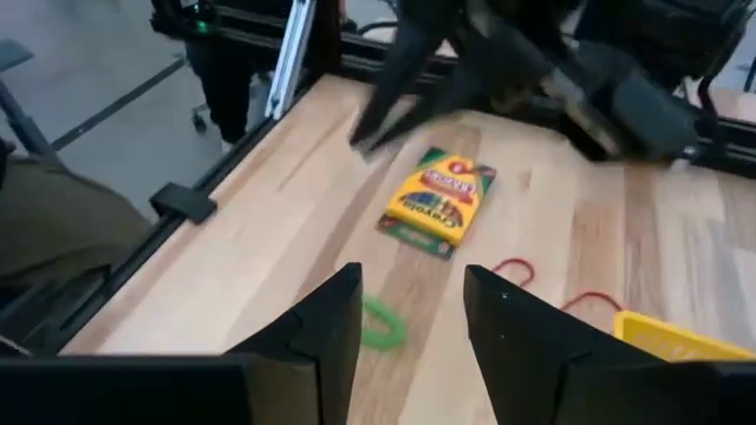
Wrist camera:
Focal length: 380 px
(1) To land on the yellow-and-green crayon box at [434, 204], should the yellow basket at [659, 338] move up or down on screen? Return JSON.
Solution: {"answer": "up"}
(2) If you use the yellow-and-green crayon box at [434, 204] as a reference, is the yellow basket at [659, 338] on the left or the right in the photo? Return JSON.
Solution: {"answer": "right"}
(3) To end up at the yellow basket at [659, 338], does the yellow-and-green crayon box at [434, 204] have to move farther from the camera or closer to it? Return JSON.
Solution: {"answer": "closer"}
